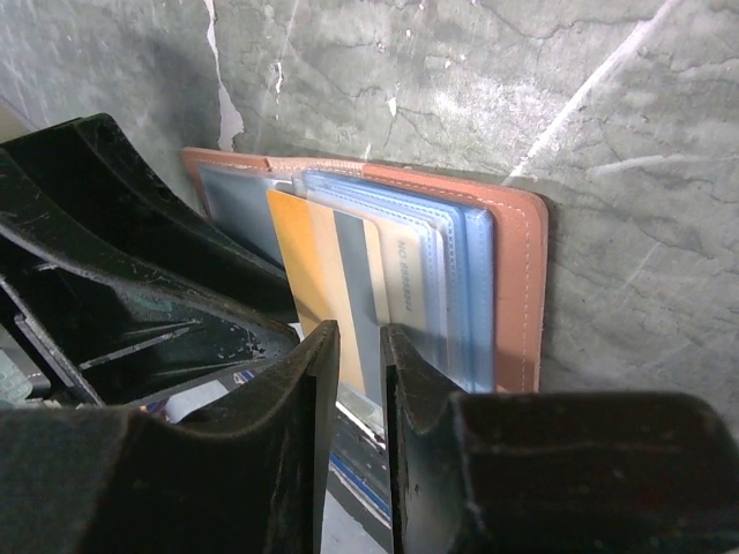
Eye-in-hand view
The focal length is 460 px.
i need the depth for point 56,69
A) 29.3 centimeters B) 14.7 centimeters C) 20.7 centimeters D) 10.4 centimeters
A
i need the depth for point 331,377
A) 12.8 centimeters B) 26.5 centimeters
A
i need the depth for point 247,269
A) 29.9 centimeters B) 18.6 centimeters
B
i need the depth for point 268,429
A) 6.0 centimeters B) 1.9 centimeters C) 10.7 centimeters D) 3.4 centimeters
A
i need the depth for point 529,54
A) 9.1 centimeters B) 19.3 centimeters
A
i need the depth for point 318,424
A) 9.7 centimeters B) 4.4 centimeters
A
